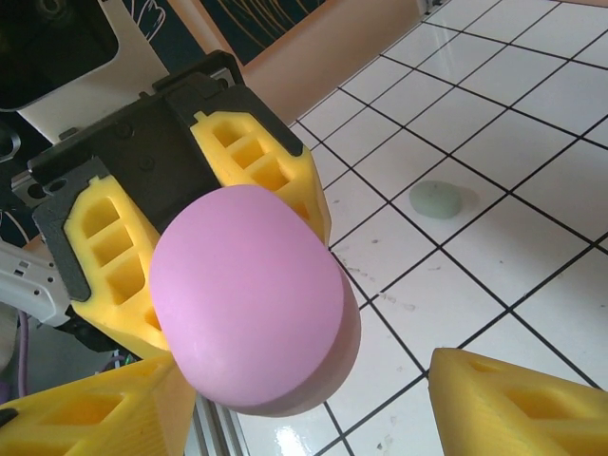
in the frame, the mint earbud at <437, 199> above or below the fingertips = above
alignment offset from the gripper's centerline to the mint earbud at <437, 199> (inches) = right 5.9, down 3.4
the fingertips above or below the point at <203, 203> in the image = below
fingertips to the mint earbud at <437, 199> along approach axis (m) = 0.334
